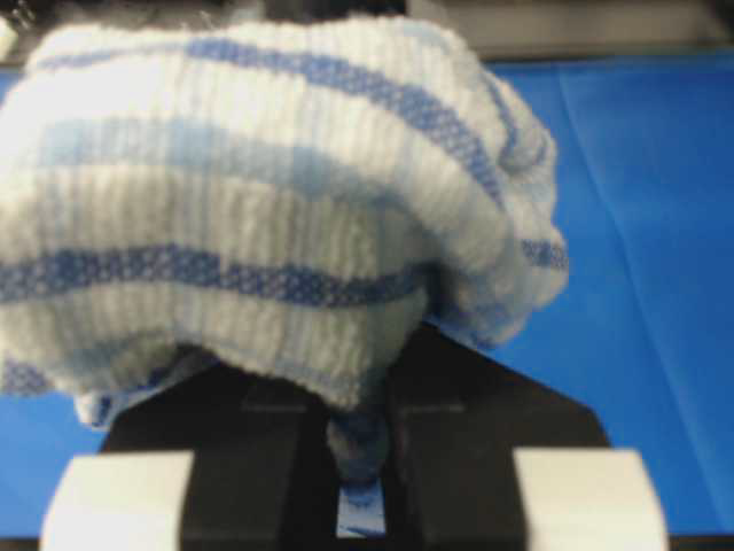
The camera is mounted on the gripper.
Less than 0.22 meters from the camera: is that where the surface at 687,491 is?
no
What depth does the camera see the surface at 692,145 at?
0.59 meters
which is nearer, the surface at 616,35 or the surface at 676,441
the surface at 676,441
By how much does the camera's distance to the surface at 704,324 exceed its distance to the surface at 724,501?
0.08 meters
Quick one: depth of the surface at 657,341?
0.46 meters
